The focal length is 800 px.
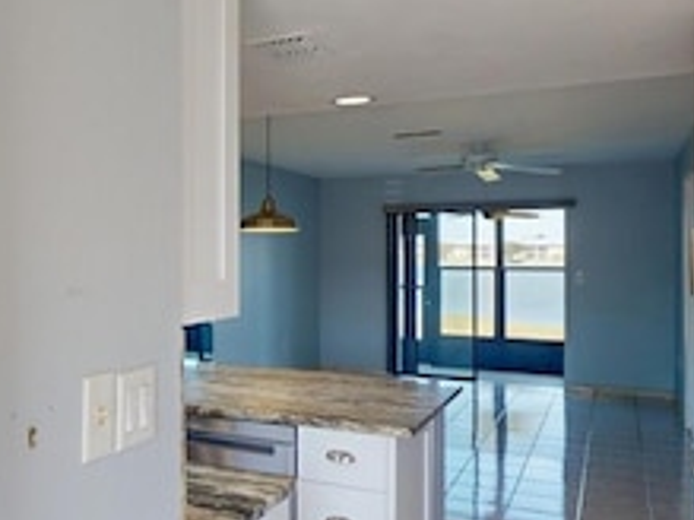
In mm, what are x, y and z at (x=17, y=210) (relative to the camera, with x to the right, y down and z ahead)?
(-449, -67, 1022)

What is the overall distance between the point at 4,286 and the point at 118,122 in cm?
38

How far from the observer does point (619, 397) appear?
8.73 meters

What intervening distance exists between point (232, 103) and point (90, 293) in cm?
74

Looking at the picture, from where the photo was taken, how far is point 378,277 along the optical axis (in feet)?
30.5

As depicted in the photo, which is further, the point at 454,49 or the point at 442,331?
the point at 442,331

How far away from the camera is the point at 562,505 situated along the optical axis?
16.5 ft

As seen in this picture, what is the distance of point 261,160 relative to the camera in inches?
283

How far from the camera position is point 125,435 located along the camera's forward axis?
1266mm

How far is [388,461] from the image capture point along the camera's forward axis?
9.09ft

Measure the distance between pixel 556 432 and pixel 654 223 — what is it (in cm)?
259

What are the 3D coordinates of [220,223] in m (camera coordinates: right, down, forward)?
(-0.28, -0.08, 1.72)

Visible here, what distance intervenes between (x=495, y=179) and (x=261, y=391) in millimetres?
5238

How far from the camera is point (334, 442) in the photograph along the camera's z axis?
283cm

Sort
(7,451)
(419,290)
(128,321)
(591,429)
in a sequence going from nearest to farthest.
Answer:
(7,451) → (128,321) → (591,429) → (419,290)

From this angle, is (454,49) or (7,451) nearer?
(7,451)

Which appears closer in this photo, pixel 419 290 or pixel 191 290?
pixel 191 290

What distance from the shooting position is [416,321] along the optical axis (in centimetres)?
951

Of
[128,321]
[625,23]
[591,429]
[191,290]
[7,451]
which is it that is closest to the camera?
[7,451]

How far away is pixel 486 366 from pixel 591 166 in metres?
3.24

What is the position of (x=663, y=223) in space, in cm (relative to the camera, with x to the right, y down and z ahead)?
(282, -34, 852)

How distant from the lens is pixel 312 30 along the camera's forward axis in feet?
8.11

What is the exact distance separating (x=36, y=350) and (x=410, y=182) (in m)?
8.16
